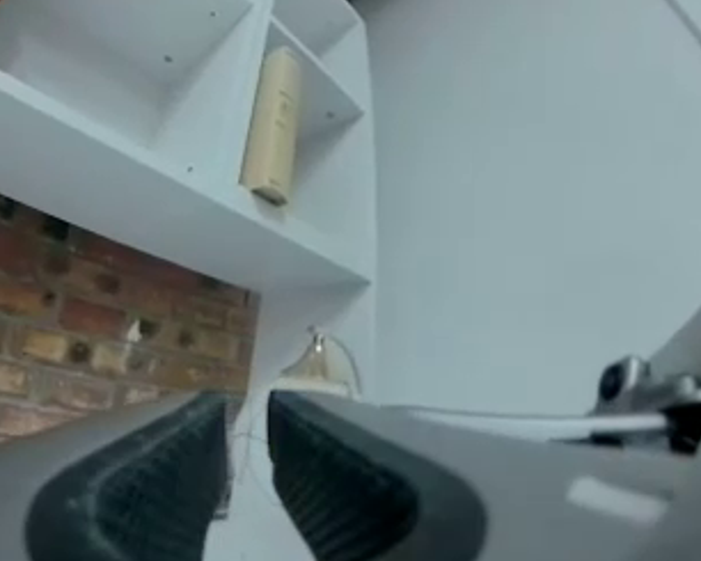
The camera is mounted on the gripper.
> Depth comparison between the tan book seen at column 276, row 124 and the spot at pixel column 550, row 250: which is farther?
spot at pixel column 550, row 250
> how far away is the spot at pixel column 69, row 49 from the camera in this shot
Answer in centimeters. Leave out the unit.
33.5
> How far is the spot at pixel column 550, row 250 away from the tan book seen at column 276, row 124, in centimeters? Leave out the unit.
60.6
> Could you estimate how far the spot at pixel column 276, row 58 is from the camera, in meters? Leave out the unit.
0.384
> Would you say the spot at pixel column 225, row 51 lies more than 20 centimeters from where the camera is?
yes
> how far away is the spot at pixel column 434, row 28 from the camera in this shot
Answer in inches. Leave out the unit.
40.0
